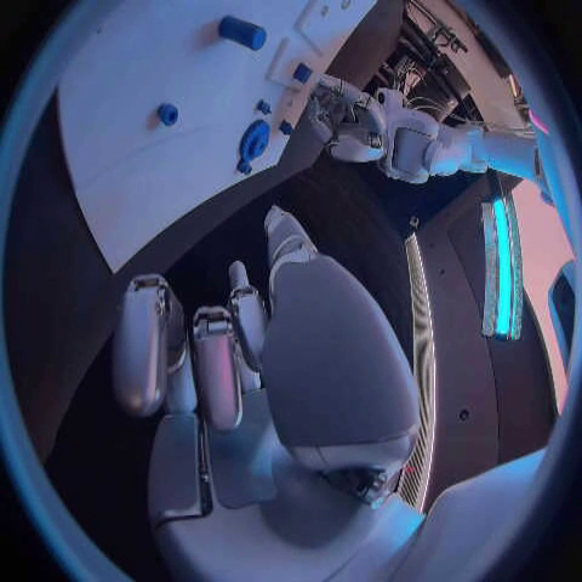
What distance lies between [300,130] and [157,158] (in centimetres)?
35.6

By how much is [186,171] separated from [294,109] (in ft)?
0.758

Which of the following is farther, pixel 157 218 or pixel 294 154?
pixel 294 154

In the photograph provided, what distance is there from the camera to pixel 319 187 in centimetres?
141.6

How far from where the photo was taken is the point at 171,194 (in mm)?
155

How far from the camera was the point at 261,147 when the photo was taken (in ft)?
0.748

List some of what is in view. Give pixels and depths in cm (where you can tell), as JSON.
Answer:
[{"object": "disc", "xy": [255, 138], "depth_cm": 20.6}, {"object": "board", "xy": [146, 159]}]

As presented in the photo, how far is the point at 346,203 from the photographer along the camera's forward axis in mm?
1556

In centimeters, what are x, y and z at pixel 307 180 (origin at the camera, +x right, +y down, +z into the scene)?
(19.0, -81.8, 136.7)

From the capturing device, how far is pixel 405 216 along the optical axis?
6.685ft

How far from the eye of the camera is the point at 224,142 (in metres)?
0.175

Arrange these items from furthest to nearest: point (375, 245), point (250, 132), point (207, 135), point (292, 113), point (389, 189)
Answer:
1. point (389, 189)
2. point (375, 245)
3. point (292, 113)
4. point (250, 132)
5. point (207, 135)

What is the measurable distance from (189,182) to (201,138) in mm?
51

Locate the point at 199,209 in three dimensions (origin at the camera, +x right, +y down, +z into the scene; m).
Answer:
(-0.148, -0.111, 0.241)

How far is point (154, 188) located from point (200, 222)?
0.488ft

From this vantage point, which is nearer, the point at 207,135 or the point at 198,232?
the point at 207,135

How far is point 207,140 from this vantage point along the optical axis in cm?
14.7

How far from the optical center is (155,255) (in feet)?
0.668
